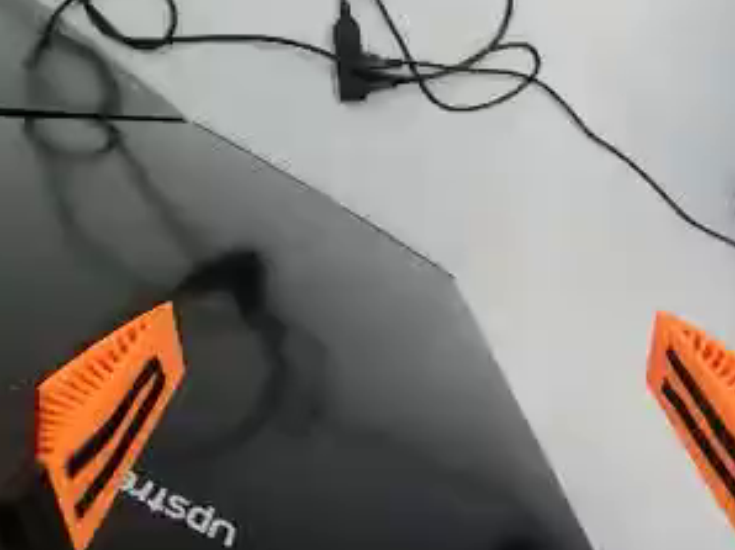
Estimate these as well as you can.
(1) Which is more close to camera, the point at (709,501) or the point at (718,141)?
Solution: point at (718,141)
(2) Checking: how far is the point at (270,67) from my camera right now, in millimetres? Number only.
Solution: 877
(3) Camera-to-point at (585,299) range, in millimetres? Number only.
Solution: 970
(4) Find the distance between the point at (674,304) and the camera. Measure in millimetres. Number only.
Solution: 973
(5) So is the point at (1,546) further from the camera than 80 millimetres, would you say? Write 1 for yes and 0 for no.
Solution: 1
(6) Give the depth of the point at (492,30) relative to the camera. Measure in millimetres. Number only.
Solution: 865
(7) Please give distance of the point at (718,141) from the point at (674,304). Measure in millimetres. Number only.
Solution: 281
